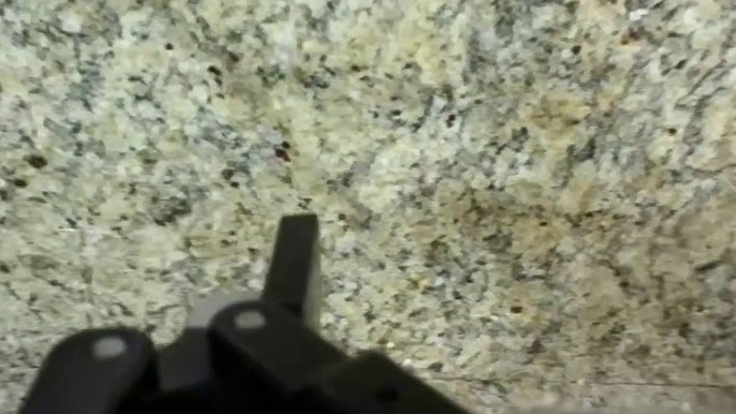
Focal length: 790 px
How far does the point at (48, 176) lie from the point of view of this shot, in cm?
35.5

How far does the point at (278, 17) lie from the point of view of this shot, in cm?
31.3

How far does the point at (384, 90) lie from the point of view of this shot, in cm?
33.6

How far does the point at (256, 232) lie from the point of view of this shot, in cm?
38.0

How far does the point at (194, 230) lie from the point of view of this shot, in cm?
37.8

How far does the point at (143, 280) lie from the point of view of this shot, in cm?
39.5

